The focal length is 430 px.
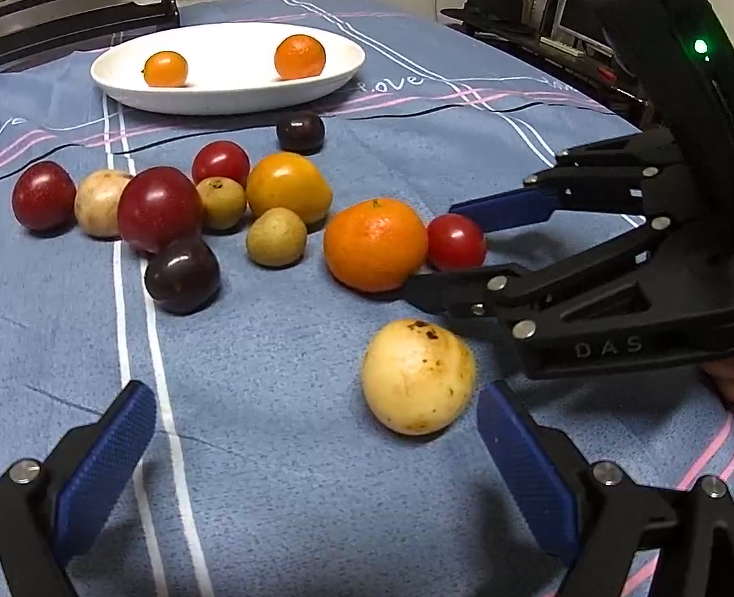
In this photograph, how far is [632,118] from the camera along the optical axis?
3.119 ft

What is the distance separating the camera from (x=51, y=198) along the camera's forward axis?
17.0 centimetres

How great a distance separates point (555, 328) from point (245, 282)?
0.126 meters

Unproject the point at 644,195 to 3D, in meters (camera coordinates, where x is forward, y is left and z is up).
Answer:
(0.130, -0.103, 0.035)

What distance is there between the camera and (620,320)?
0.100m

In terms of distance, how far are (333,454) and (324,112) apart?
269 millimetres

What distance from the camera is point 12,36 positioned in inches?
13.04

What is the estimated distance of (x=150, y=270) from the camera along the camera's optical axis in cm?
15.2

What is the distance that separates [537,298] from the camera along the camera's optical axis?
0.130 m

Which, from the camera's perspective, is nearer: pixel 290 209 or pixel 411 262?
pixel 411 262

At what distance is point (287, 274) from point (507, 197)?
10.7cm

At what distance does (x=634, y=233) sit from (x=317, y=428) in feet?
0.400

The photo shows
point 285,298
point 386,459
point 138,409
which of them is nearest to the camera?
point 138,409

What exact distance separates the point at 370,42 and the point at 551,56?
2.664 ft

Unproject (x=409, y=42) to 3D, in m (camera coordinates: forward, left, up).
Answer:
(0.477, -0.063, 0.324)

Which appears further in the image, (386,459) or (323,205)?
(323,205)

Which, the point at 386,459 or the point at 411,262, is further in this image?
the point at 411,262

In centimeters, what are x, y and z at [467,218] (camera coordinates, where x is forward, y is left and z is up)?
(19.6, -4.8, 3.7)

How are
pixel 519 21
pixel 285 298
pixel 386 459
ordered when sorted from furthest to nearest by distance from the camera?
1. pixel 519 21
2. pixel 285 298
3. pixel 386 459

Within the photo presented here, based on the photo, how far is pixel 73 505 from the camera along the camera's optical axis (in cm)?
6.1

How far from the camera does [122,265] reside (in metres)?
0.174

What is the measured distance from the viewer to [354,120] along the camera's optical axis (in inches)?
11.84

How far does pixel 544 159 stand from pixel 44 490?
34.7 cm
